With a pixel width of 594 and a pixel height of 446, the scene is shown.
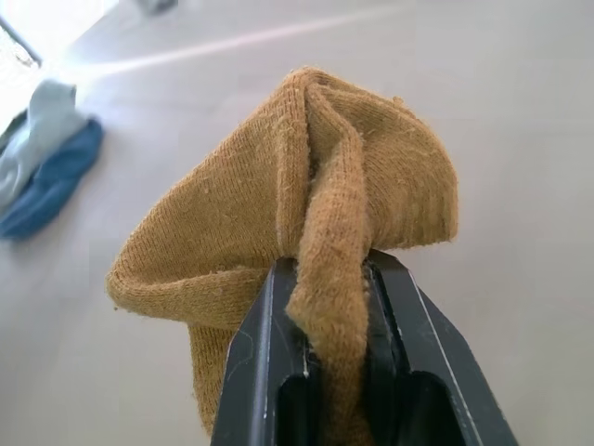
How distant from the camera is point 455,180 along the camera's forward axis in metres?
0.090

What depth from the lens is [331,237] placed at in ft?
0.217

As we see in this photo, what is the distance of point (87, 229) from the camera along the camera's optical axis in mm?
355

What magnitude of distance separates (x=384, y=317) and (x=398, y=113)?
5.5cm

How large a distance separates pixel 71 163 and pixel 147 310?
1.240ft

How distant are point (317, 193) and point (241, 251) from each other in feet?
0.108

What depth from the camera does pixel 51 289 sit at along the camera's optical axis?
1.045 ft

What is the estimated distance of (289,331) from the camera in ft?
0.197

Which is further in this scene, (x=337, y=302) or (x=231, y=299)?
(x=231, y=299)

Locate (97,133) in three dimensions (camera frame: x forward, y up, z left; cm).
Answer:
(44.2, 10.9, 23.6)

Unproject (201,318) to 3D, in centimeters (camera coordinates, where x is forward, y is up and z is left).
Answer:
(9.8, -2.6, 2.4)

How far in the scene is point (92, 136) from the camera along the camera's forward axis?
43.4 cm

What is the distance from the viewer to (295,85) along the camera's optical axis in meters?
0.095

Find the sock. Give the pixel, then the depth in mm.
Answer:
(316, 233), 68 mm

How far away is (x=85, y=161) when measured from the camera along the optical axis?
0.405 m

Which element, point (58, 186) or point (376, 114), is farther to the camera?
point (58, 186)

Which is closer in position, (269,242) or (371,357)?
(371,357)

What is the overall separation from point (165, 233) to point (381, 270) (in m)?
0.063
